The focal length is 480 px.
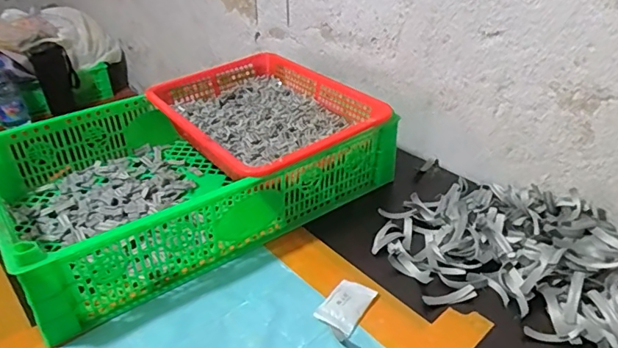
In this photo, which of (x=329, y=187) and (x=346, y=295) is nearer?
(x=346, y=295)

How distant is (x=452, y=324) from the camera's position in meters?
0.471

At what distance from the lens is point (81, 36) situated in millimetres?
1348

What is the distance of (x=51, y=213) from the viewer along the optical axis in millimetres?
578

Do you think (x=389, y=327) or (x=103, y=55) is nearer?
(x=389, y=327)

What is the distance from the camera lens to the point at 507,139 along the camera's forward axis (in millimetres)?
632

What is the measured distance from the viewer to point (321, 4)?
0.783 meters

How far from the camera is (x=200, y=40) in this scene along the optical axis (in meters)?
1.139

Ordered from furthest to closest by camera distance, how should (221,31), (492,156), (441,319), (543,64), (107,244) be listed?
(221,31) > (492,156) > (543,64) > (441,319) > (107,244)

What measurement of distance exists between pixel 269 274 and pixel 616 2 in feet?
1.467

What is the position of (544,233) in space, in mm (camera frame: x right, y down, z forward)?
(253, 64, 525)

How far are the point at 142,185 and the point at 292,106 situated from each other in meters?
0.246

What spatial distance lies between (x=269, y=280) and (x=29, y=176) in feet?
1.194

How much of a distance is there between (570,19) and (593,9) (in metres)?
0.023

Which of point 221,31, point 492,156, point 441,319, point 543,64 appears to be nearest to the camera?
point 441,319

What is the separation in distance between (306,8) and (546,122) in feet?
1.397

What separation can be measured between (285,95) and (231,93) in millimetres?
90

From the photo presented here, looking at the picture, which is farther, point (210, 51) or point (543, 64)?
point (210, 51)

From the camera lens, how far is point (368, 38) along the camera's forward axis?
2.432ft

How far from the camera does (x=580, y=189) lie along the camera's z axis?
580mm

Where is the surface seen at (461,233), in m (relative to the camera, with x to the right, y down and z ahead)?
(0.178, 0.070, 0.569)

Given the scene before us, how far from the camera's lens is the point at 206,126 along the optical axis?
69.5 centimetres

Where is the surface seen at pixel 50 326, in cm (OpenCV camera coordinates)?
(-23.6, 13.9, 42.9)
